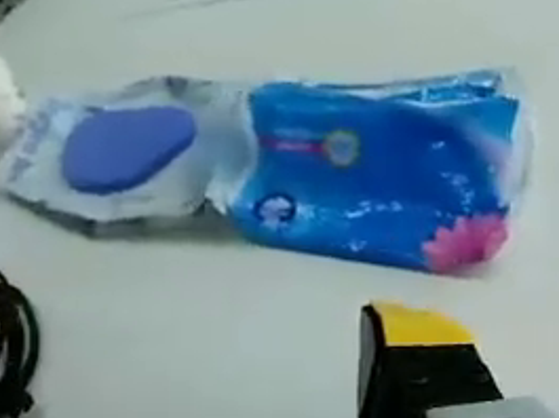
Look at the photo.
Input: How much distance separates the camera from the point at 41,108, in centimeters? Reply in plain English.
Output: From the viewpoint of this photo, the point at 41,108 is 32.2 cm away.
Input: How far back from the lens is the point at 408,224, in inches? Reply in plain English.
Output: The range from the camera to the point at 408,224 is 7.5 in.
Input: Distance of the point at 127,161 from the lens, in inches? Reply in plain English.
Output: The point at 127,161 lies at roughly 10.5 in from the camera.
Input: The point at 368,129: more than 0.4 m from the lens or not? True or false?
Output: false
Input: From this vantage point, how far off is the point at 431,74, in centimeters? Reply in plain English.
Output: In this image, the depth of the point at 431,74 is roughly 24.2 cm.
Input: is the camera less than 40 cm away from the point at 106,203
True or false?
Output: true
